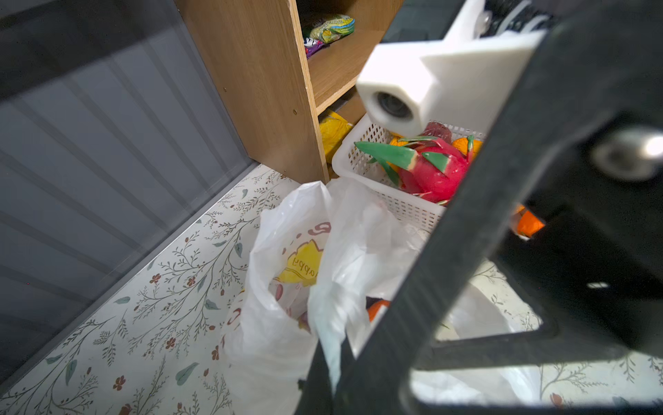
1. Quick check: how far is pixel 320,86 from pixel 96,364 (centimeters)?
~53.0 centimeters
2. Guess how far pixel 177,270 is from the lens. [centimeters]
~42.5 centimeters
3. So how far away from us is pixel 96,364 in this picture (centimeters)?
~35.0 centimeters
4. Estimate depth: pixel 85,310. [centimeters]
~43.1 centimeters
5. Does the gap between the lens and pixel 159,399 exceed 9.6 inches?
yes
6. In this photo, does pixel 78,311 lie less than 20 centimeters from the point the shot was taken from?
no
